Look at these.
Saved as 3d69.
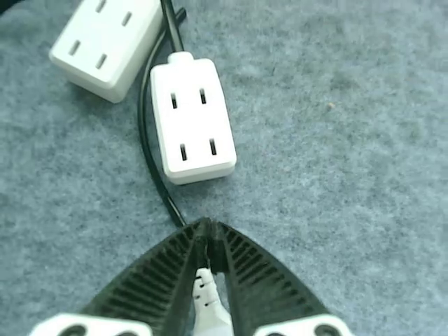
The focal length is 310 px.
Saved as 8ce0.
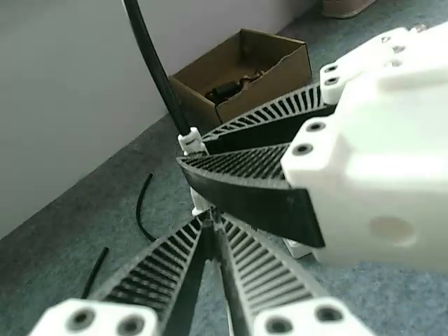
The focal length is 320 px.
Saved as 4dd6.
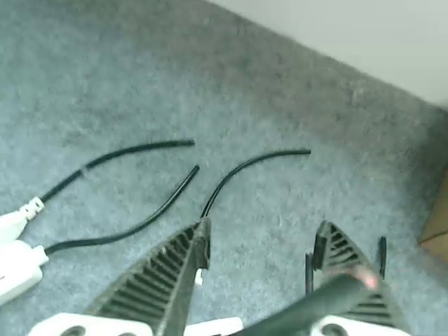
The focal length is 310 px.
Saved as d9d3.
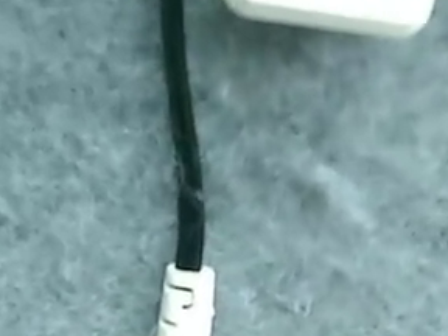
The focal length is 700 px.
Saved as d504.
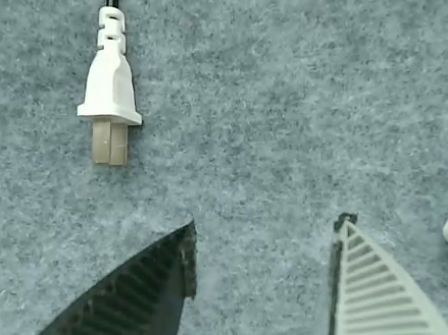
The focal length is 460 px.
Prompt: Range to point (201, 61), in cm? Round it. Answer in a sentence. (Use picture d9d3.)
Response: Measured from the camera, point (201, 61) is 12 cm away.

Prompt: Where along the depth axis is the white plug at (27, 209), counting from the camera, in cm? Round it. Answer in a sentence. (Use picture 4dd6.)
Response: From the lens, the white plug at (27, 209) is about 22 cm away.

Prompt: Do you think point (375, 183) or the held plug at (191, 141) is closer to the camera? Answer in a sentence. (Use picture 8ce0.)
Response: Weighing point (375, 183) against the held plug at (191, 141) for camera distance, the nearer is point (375, 183).

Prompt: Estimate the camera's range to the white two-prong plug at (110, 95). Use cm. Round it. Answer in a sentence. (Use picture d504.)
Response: Seen from the camera, the white two-prong plug at (110, 95) lies at a depth of 14 cm.

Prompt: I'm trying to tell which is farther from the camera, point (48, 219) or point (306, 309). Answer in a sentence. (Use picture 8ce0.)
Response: Comparing point (306, 309) and point (48, 219), the more distant object is point (48, 219).

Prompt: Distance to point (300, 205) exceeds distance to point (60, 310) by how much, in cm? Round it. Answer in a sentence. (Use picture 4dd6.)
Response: The depth gap between point (60, 310) and the farther point (300, 205) is 5 cm.

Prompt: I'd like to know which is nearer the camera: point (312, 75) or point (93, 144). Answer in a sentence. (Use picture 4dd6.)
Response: Out of point (312, 75) and point (93, 144), closest to the camera is point (93, 144).

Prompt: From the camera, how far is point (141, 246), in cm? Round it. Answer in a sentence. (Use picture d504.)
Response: The estimated depth of point (141, 246) from the camera is 17 cm.

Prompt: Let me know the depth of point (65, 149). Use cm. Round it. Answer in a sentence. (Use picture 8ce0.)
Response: Looking through the camera, point (65, 149) is about 45 cm away.

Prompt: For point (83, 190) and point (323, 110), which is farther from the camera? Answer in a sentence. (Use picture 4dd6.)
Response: Seen from the camera, of point (83, 190) and point (323, 110) the further one is point (323, 110).

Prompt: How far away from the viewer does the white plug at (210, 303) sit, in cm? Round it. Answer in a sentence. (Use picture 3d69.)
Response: Along the camera's viewing axis, the white plug at (210, 303) is 12 cm out.

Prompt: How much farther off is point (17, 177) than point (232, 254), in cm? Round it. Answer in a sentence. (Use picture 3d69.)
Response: Point (17, 177) is more remote from the camera than point (232, 254) by 4 cm.

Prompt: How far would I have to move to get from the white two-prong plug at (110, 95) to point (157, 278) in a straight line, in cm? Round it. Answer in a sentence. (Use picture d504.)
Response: A straight line from the white two-prong plug at (110, 95) to point (157, 278) would be 6 cm long.

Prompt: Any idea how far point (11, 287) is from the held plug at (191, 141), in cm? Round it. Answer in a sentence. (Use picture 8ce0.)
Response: Taking depth into account, point (11, 287) and the held plug at (191, 141) are 36 cm apart.

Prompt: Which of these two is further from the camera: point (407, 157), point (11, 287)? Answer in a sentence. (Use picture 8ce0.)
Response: Of point (407, 157) and point (11, 287), the one with the larger depth is point (11, 287).

